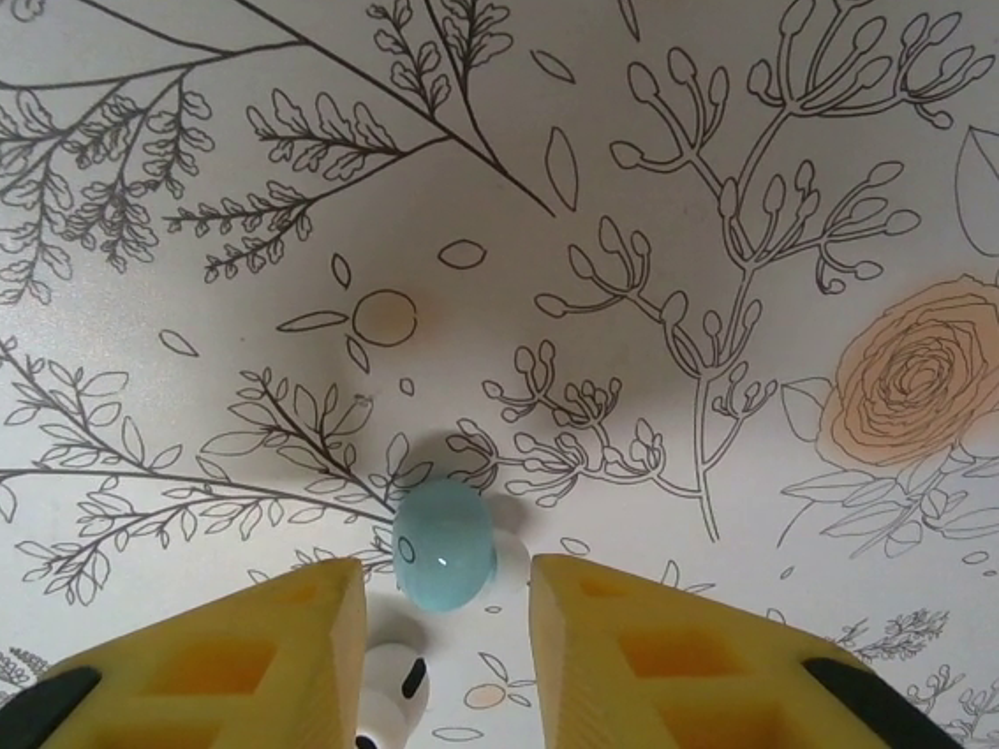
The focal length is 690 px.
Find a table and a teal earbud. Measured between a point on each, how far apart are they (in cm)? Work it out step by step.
Table: pixel (134, 346), depth ≈ 9.1 cm
Teal earbud: pixel (443, 543), depth ≈ 10.2 cm
Offset across the image ≈ 5.1 cm
Depth offset = 10.2 − 9.1 = 1.1 cm
Distance = √(offset across the image² + depth offset²) = √(5.1² + 1.1²) = 5.2 cm
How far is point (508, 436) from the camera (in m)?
0.109
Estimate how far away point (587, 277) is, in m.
0.099
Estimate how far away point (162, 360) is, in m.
0.092
